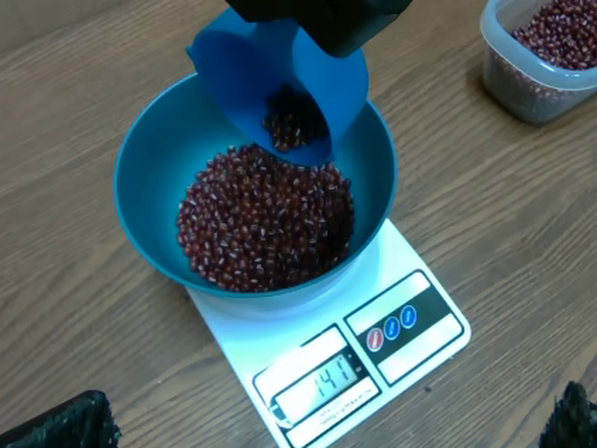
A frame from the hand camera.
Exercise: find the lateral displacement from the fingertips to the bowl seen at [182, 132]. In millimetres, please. left: 107
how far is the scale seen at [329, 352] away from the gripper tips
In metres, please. 0.216
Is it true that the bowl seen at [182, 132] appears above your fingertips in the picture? yes
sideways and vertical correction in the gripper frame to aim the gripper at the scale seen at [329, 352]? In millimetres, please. left: 6 / down: 122
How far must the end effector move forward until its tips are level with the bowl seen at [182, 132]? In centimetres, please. 24.9
